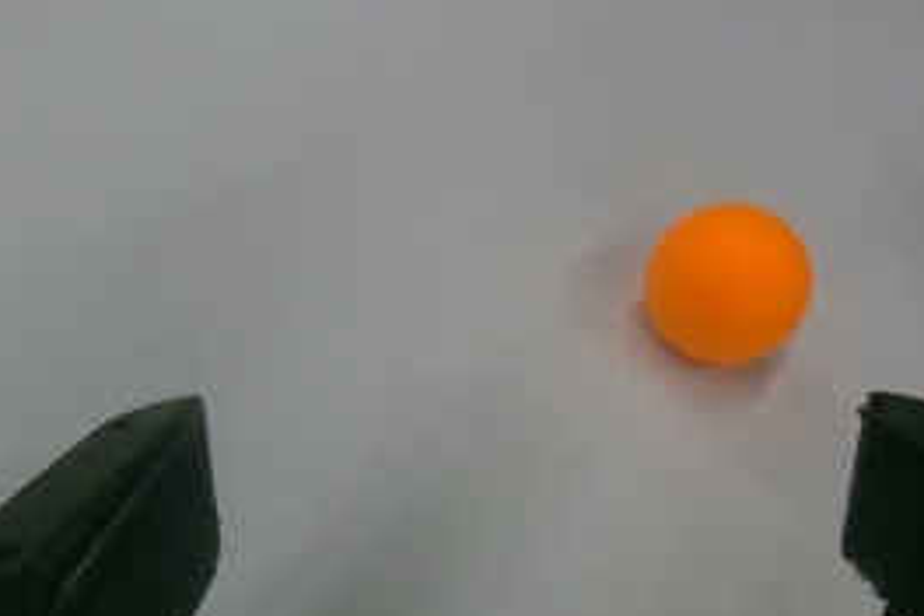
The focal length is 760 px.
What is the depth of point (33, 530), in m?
0.066
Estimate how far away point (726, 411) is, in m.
0.195
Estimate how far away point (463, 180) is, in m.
0.222
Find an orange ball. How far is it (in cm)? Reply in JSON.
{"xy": [729, 260], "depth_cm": 17.6}
